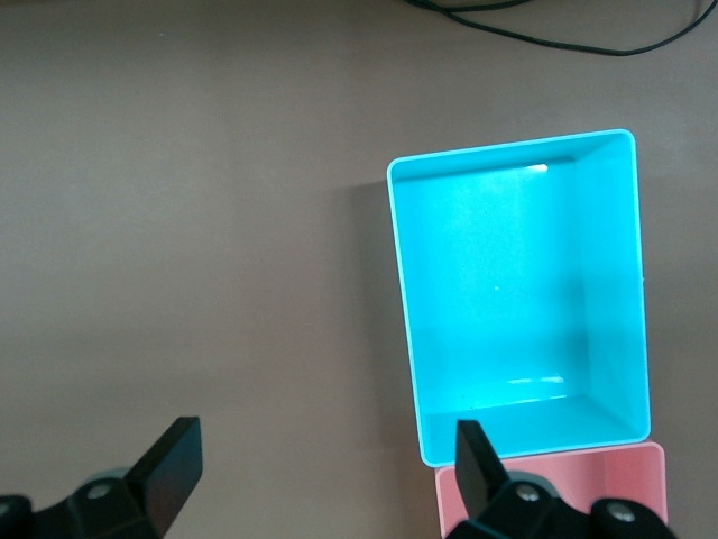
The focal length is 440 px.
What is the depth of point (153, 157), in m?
0.52
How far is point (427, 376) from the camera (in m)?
0.54
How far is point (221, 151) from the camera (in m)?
0.52
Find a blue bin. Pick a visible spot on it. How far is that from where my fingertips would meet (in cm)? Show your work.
Where the fingertips would meet: at (333, 429), depth ≈ 16.4 cm
Blue bin: at (517, 235), depth ≈ 52.4 cm
Forward = object depth − fingertip depth = 52.4 − 16.4 = 36.0 cm
Right of the fingertips ≈ 19.9 cm
Down from the fingertips ≈ -10.3 cm
Straight-line distance = √(forward² + right² + down²) = √(36.0² + 19.9² + (-10.3)²) = 42.4 cm
